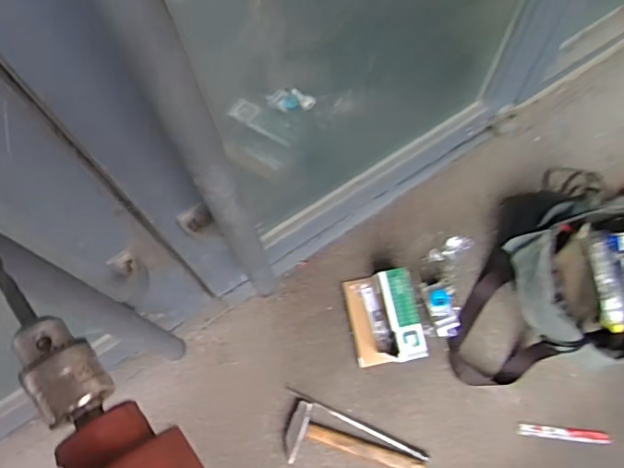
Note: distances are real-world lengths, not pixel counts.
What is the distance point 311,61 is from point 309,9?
0.104 metres

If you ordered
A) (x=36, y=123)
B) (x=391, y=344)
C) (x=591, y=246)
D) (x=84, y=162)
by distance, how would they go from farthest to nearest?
1. (x=391, y=344)
2. (x=591, y=246)
3. (x=84, y=162)
4. (x=36, y=123)

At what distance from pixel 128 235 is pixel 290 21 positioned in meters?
0.759

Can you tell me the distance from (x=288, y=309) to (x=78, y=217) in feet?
1.590

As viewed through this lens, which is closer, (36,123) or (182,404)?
(36,123)

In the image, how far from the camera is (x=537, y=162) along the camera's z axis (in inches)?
39.01

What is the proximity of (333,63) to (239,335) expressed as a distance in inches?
23.59

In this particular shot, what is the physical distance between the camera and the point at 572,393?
0.928m

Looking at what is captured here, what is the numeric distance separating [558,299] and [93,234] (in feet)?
2.146

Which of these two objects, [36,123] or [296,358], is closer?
[36,123]

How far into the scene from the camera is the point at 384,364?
97.5 cm

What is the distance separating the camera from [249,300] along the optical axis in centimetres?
99.9

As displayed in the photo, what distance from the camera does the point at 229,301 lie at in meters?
1.007

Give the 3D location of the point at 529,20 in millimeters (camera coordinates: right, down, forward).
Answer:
(285, -280, 769)

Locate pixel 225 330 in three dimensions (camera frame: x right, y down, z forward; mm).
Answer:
(-151, 169, 997)

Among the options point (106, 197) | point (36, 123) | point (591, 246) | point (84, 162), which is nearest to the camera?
point (36, 123)

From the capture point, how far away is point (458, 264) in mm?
985

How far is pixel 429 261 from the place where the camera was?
1.010 metres

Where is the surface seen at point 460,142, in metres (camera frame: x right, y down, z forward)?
(0.258, -0.159, 1.014)

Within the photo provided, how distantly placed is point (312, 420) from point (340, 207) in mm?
361

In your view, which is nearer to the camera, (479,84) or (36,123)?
(36,123)

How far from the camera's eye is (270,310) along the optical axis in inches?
39.29

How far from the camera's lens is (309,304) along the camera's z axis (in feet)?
3.314
